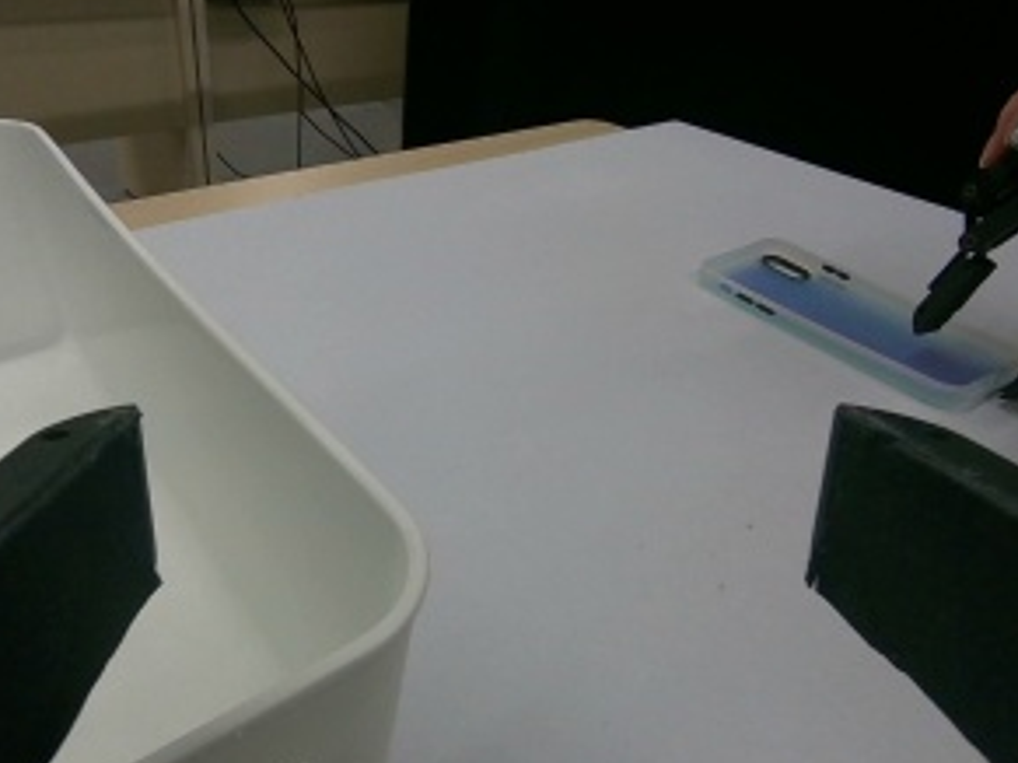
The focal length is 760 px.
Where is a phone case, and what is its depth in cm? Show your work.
Pixel: (949, 365)
Edge pixels: (718, 256), (996, 388)
Apparent size = sqrt((996 - 718)^2 + (388 - 256)^2) = 308 px
Physical size ≈ 15.6 cm
Depth = focal length * physical size / apparent size = 760 * 15.6 / 308 = 38.5 cm
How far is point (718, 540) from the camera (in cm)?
26.2
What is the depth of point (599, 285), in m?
0.419
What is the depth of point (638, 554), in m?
0.254
